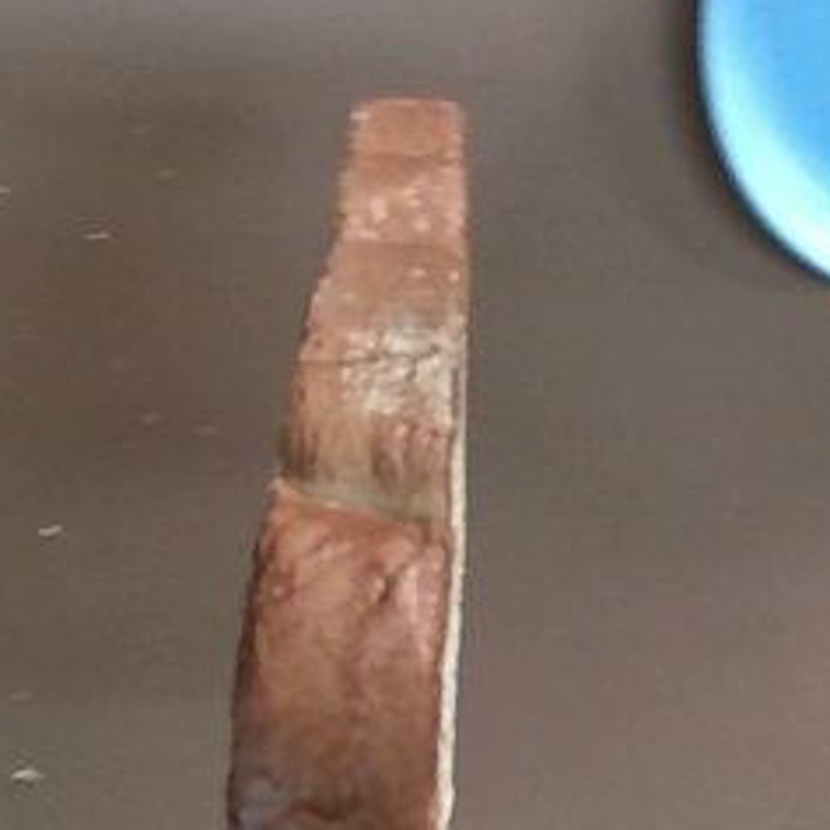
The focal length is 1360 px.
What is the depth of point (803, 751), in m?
0.561
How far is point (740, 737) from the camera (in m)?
0.551
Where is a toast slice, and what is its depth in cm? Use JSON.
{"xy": [358, 597], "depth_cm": 11.1}
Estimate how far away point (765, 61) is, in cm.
42.8
